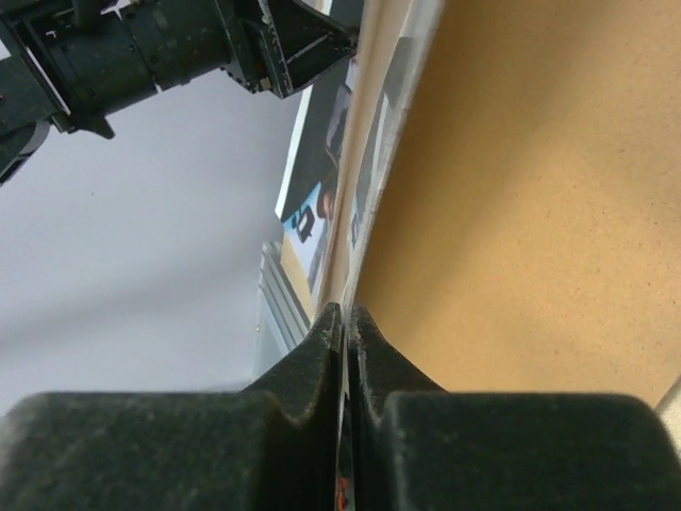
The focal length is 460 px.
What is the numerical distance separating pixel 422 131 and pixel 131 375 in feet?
1.998

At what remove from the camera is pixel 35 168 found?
496 mm

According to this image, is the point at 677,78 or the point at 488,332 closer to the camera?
the point at 677,78

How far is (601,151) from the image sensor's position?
0.187m

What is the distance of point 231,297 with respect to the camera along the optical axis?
2.274ft

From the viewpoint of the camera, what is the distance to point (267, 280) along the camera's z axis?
665mm

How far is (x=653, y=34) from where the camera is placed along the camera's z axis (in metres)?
0.166

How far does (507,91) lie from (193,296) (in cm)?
54.3

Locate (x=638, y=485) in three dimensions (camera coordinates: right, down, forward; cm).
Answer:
(2.0, 1.5, 2.9)

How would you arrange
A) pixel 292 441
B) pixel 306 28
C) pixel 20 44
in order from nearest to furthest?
pixel 292 441 < pixel 20 44 < pixel 306 28

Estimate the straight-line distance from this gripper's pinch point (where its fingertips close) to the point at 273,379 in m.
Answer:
0.066

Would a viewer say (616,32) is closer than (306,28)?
Yes

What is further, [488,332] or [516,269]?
[488,332]

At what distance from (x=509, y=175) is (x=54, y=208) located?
0.503 metres

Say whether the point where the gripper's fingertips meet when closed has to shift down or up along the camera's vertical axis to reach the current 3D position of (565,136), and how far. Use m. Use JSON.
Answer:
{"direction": "up", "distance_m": 0.070}

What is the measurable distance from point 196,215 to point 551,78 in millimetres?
482

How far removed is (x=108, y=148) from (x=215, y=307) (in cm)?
27.4

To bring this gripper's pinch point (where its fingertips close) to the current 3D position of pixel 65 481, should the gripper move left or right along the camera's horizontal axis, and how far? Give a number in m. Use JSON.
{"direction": "left", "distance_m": 0.020}

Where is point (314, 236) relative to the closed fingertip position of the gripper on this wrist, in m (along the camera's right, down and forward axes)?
(-0.029, -0.037, 0.344)

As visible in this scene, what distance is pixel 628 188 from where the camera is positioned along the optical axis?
7.03 inches

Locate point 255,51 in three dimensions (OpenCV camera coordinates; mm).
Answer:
(-59, -142, 324)

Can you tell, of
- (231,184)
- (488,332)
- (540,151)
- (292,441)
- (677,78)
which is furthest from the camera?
(231,184)

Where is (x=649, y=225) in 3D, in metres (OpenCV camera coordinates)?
(0.117, -0.012, 0.172)

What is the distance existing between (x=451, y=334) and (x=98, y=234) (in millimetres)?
462

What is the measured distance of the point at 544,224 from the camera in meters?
0.216

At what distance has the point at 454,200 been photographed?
0.275m

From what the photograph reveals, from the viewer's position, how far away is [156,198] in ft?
1.852
